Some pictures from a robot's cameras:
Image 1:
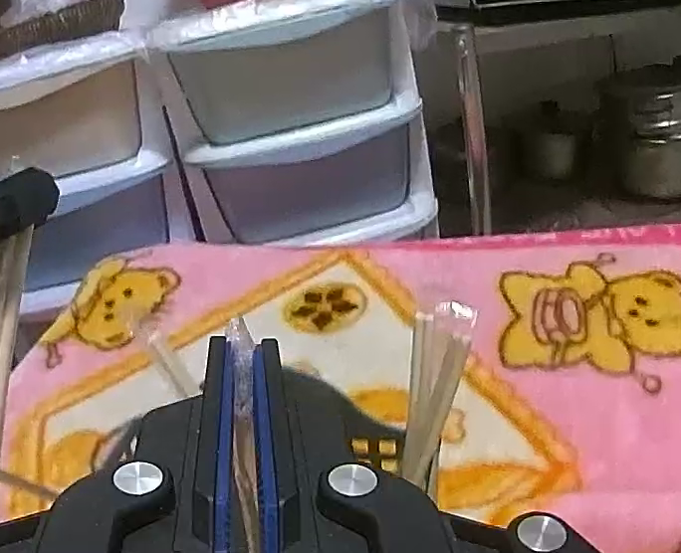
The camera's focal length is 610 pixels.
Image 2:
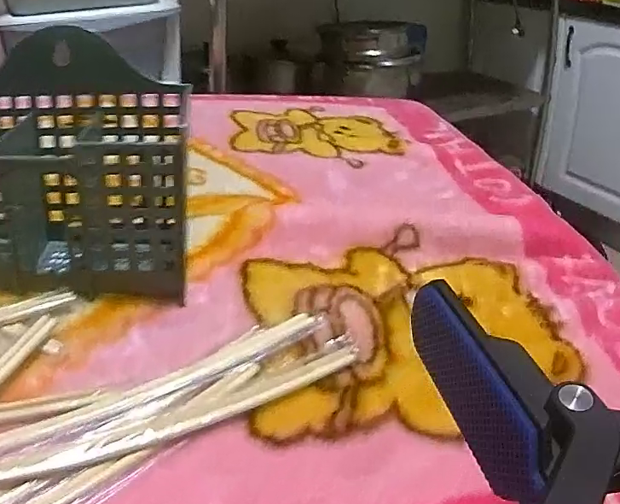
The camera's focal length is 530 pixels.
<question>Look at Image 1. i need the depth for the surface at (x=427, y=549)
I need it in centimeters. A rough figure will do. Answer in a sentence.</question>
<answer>I'd say 7 centimeters.</answer>
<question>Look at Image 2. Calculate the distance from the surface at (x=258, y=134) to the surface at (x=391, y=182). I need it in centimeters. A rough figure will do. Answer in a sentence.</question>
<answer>The distance is about 18 centimeters.</answer>
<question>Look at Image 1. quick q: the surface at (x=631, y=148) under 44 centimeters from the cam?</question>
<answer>no</answer>
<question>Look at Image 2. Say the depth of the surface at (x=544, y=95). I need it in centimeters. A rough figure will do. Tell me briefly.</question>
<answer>Roughly 153 centimeters.</answer>
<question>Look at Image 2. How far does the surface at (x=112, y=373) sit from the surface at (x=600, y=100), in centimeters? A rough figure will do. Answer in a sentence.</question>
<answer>The distance is about 161 centimeters.</answer>
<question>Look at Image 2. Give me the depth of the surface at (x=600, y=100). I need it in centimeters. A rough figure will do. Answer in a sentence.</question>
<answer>That's 140 centimeters.</answer>
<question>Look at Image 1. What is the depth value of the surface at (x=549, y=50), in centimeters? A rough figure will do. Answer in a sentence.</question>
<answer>That's 118 centimeters.</answer>
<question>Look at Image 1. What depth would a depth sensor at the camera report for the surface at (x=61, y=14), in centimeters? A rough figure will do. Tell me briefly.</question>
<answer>71 centimeters from the camera.</answer>
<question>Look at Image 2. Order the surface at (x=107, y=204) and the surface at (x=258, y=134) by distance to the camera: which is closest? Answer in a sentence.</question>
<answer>The nearer one is the surface at (x=107, y=204).</answer>
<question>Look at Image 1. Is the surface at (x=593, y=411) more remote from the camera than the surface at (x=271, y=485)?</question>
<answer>yes</answer>
